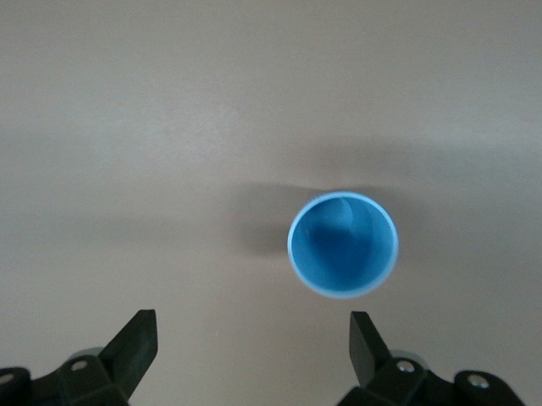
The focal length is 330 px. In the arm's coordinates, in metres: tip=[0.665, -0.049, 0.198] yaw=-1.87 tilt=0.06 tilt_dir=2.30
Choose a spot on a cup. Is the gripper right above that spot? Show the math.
Cup: at (343, 241)
Spot straight below the gripper: (270, 237)
Error right in the image: about 0.077 m
Error up in the image: about -0.003 m
Image right, in the arm's axes = (cos(yaw), sin(yaw)) = (cos(-1.87), sin(-1.87)) = (-0.295, -0.956)
Image up, in the arm's axes = (-sin(yaw), cos(yaw)) = (0.956, -0.295)
Move = error right * image right + error up * image up = 0.077 * (-0.295, -0.956) + (-0.003) * (0.956, -0.295) = (-0.026, -0.073) m
New position = tip + move = (0.665, -0.049) + (-0.026, -0.073) = (0.639, -0.122) m
Length of the move = sqrt((-0.026)^2 + (-0.073)^2) = 0.077 m
Lined up (within 0.02 m)? 0.077 >= 0.02, so no
